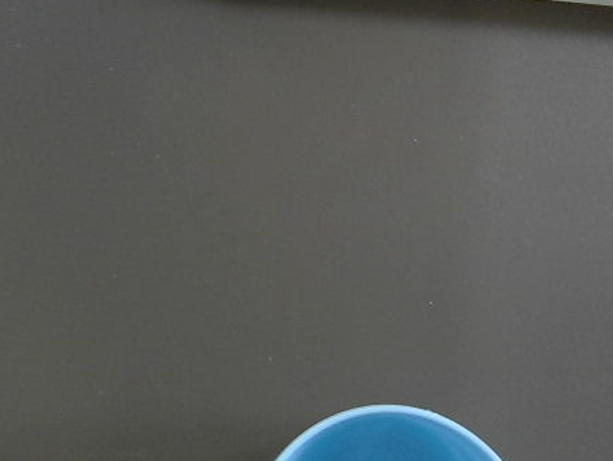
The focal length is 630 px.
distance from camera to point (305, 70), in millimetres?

Maybe 279 millimetres.

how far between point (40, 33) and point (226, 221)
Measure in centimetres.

12 centimetres or so.

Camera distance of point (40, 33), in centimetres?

29 centimetres, roughly.

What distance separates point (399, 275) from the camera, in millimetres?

The depth is 258 millimetres.

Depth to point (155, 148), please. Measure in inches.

Roughly 11 inches from the viewpoint.

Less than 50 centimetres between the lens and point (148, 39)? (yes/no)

Yes

